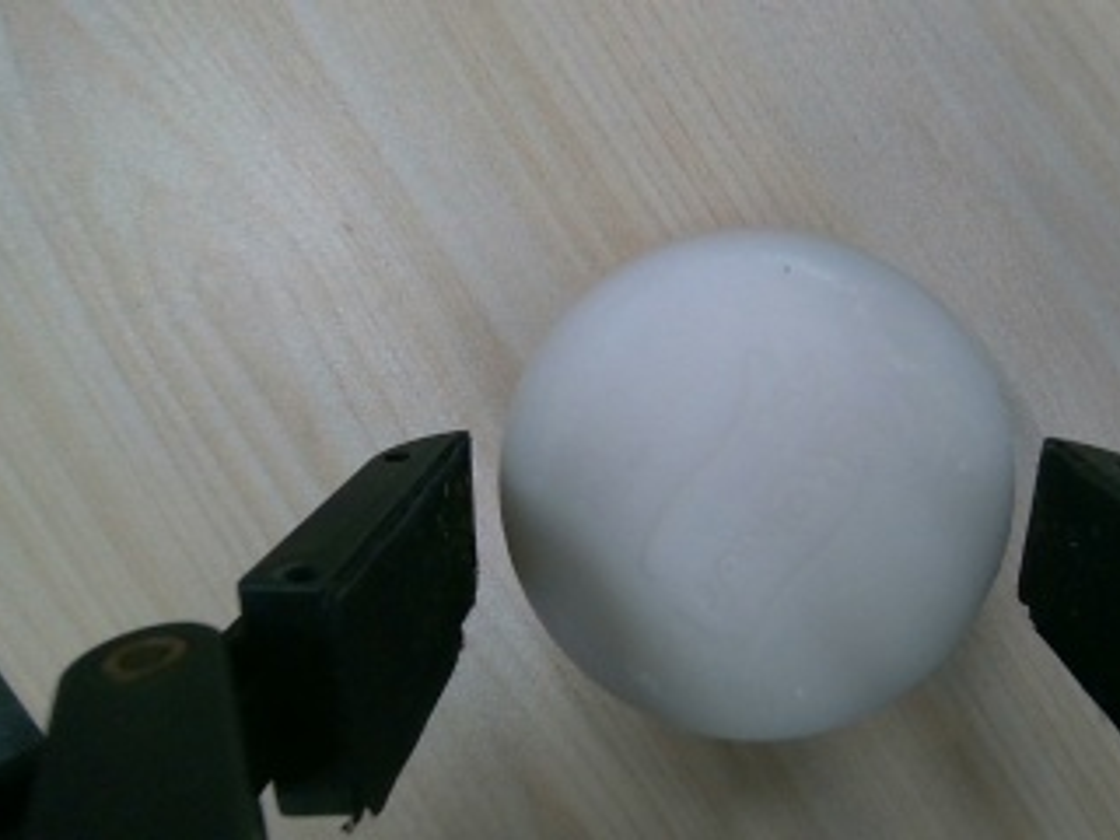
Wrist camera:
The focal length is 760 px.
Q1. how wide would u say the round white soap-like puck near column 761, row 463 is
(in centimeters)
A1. I'd put it at 6.3 centimeters.

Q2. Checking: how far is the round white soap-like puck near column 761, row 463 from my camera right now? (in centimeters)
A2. I'd say 9.0 centimeters.

